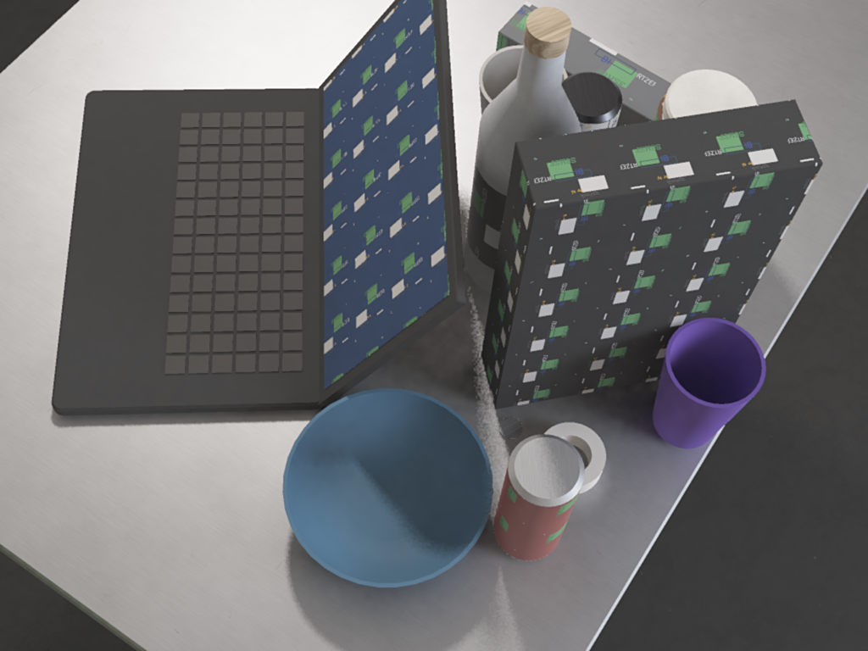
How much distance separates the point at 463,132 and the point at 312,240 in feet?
0.605

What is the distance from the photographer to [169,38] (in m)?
1.172

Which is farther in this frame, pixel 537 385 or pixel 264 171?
pixel 264 171

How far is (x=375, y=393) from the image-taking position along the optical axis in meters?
0.963

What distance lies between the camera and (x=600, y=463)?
966mm

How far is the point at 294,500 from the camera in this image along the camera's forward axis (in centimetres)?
93.0

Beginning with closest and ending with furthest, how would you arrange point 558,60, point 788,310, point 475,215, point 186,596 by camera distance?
point 558,60 < point 186,596 < point 475,215 < point 788,310

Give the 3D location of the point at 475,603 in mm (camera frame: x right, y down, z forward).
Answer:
(31, 211, 929)

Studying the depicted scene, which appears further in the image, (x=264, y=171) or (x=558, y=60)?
(x=264, y=171)

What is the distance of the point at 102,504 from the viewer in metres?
0.954

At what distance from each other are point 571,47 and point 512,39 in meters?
0.056

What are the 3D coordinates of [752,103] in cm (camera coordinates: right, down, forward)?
(25.4, -17.7, 97.9)

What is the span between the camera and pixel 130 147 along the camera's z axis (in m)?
1.097

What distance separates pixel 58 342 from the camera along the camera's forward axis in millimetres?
1007

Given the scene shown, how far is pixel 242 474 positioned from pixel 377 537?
0.395 feet

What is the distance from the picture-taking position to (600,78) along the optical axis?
39.33 inches

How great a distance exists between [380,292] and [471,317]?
128 mm

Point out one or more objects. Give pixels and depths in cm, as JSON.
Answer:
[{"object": "cup", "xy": [709, 376], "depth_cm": 98.6}, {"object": "laptop", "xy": [264, 233], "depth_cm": 106.0}]
